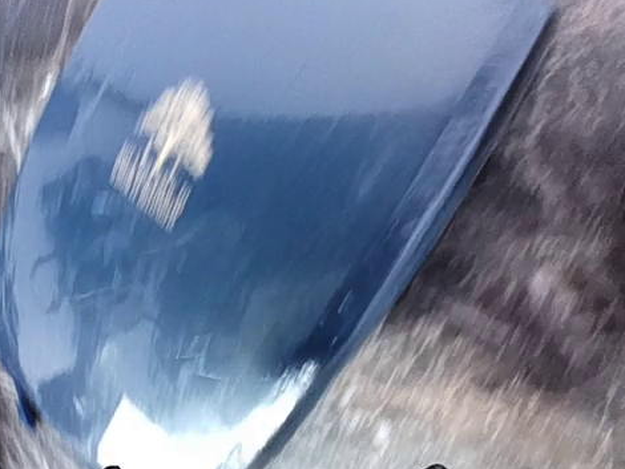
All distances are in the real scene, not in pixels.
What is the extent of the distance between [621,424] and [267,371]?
0.349 feet

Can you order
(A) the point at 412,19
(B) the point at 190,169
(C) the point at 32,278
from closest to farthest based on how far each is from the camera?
(A) the point at 412,19
(B) the point at 190,169
(C) the point at 32,278

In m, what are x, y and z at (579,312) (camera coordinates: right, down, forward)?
(0.075, 0.021, 0.112)

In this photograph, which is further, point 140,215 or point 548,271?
point 140,215

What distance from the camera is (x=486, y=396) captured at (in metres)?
0.12

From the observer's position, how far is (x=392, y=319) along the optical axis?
0.13m

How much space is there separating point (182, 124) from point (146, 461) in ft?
0.37

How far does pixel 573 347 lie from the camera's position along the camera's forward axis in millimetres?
112

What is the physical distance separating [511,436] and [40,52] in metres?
0.26

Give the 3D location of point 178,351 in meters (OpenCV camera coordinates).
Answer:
(-0.040, 0.035, 0.129)

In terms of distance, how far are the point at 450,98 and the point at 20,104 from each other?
0.685 feet

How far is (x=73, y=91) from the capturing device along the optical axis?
15.1cm

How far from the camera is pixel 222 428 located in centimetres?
12.4

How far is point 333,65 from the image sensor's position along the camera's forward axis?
0.12 metres

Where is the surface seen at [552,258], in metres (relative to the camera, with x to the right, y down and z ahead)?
(0.067, 0.006, 0.115)

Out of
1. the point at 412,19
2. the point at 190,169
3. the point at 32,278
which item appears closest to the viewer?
the point at 412,19

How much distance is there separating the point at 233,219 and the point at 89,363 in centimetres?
7.8

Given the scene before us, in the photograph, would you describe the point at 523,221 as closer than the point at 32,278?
Yes

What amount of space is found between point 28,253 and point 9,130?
8.8 cm

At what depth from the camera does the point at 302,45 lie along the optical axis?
0.388 ft

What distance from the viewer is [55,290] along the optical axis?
0.493 feet

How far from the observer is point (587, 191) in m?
0.11
